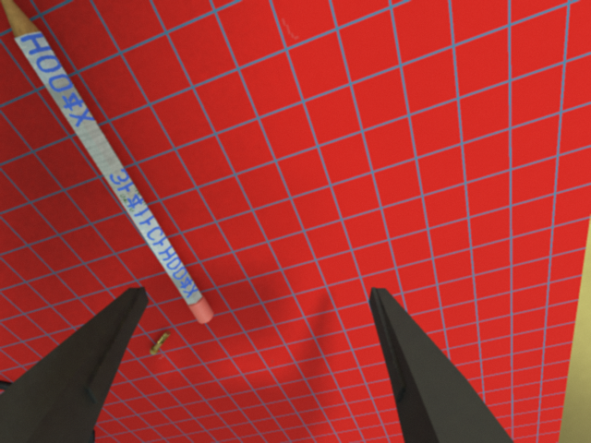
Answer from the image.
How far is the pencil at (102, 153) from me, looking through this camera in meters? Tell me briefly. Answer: 0.118 metres or so.
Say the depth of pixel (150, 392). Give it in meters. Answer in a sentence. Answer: I'd estimate 0.211 metres.
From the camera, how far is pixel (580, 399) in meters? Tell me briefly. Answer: About 0.218 metres.
